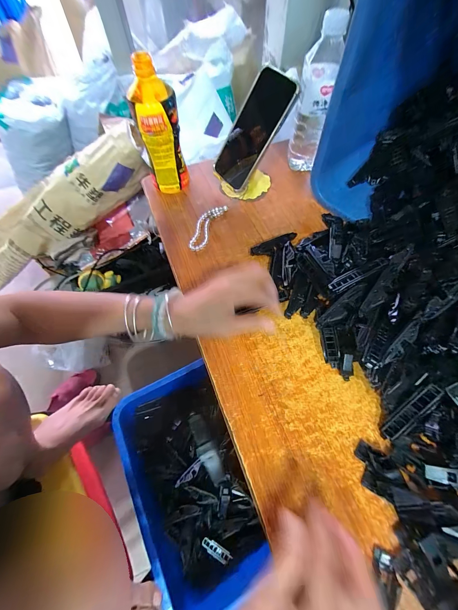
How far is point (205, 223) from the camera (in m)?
0.432
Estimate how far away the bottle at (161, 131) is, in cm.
41.7
